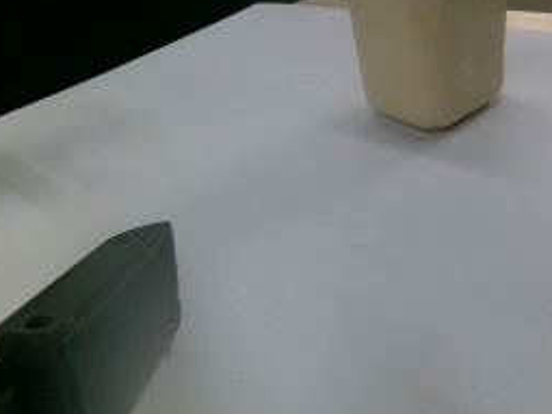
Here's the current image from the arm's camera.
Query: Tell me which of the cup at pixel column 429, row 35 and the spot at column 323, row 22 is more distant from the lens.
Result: That would be the spot at column 323, row 22.
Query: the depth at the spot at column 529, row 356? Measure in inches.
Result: The spot at column 529, row 356 sits about 6.8 in away.
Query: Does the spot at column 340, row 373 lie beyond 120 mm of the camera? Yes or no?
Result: Yes
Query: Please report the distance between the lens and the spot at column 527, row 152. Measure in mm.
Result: It's about 270 mm away.
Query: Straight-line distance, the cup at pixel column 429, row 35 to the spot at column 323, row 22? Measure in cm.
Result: Roughly 32.6 cm.
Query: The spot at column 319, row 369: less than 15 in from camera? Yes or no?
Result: Yes
